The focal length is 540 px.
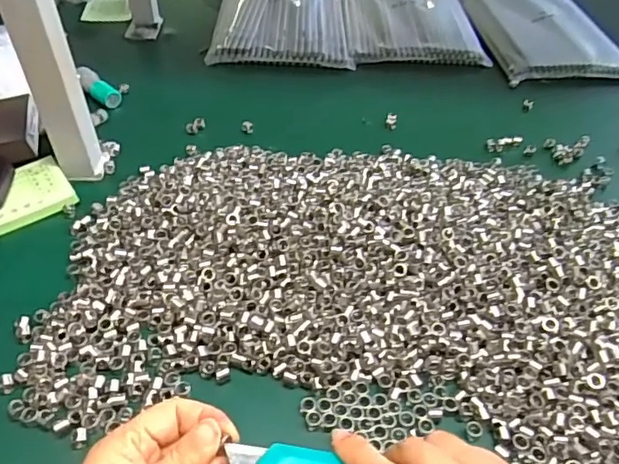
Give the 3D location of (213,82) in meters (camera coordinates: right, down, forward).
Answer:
(-0.116, -0.182, 0.675)

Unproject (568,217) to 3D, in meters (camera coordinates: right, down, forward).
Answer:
(0.229, -0.013, 0.472)

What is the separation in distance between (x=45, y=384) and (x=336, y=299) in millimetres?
201

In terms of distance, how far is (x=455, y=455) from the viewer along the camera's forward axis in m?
0.264

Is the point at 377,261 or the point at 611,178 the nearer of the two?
the point at 377,261

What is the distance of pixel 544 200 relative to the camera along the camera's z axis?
497mm

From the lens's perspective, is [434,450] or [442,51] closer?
[434,450]

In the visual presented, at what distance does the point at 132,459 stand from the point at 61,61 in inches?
12.91

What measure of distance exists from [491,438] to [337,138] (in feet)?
1.151

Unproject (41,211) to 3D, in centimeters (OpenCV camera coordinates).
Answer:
(-23.2, -1.7, 48.4)

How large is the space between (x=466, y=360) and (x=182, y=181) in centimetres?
28.2

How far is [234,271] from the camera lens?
42.8 cm

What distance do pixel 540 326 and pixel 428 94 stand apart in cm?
36.4

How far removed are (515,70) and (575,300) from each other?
0.393m

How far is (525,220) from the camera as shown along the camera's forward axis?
0.478 meters

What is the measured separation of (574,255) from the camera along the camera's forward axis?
43.2cm

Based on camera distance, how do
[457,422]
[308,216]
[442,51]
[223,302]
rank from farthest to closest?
[442,51] → [308,216] → [223,302] → [457,422]

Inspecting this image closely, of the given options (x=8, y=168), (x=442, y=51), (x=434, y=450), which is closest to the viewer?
(x=434, y=450)

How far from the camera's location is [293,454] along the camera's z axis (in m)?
0.280

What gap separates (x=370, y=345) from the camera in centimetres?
37.6

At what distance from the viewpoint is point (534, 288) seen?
0.411 meters

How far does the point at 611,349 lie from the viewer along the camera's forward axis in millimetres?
363

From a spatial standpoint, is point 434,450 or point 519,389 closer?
point 434,450
